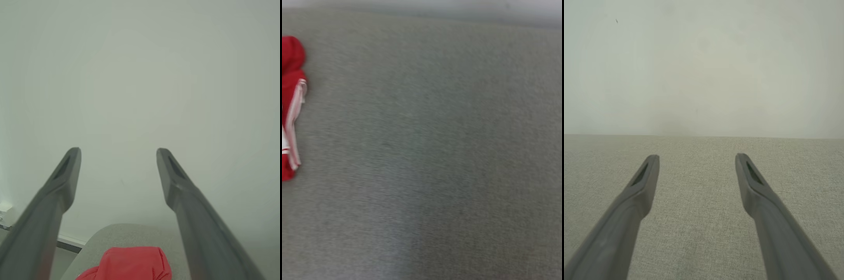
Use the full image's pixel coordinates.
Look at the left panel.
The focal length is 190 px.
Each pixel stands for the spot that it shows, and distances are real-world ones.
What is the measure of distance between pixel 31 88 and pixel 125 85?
34.4 cm

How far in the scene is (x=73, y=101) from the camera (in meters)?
0.58

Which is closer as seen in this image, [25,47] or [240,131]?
[240,131]

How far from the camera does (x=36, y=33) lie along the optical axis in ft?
1.86

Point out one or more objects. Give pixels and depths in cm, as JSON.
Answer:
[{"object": "pale wall", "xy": [232, 86], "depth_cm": 48.3}]

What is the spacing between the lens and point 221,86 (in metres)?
0.49

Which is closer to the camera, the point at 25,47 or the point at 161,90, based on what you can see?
the point at 161,90

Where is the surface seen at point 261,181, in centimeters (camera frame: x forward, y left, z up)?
(51.0, -30.6, -10.5)

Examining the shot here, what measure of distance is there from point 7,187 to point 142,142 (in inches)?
26.21

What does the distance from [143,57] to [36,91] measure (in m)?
0.38

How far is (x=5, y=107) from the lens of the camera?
0.66 meters

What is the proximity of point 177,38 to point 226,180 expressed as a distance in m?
0.39

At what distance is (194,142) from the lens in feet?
1.73

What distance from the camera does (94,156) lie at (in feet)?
2.00

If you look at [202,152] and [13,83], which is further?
[13,83]

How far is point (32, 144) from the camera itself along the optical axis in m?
0.66

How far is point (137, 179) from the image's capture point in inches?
23.23

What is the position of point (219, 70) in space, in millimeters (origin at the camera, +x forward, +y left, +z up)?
(482, -187, 167)
